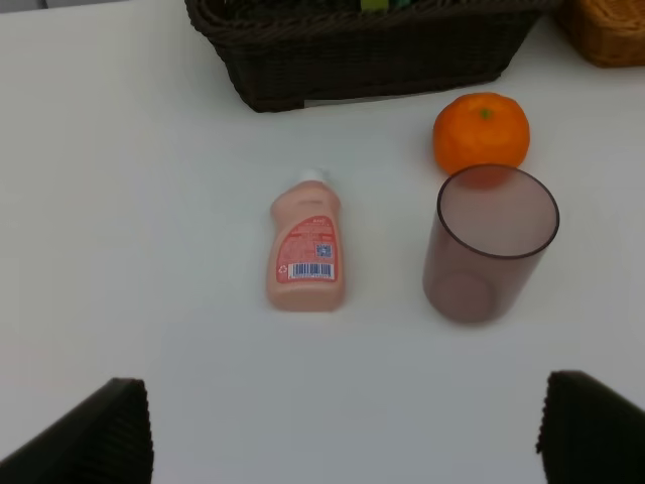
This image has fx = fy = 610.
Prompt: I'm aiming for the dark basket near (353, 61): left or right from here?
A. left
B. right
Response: B

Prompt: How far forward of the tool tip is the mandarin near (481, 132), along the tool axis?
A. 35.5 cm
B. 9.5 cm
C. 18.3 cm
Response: A

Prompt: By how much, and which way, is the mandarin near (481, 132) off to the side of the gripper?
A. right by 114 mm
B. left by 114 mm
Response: A

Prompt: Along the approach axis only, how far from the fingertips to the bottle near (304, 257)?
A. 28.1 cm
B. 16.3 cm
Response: A

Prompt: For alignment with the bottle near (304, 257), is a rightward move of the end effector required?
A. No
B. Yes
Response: A

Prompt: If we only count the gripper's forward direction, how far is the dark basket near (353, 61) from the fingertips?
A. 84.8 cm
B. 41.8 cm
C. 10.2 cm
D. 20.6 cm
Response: B

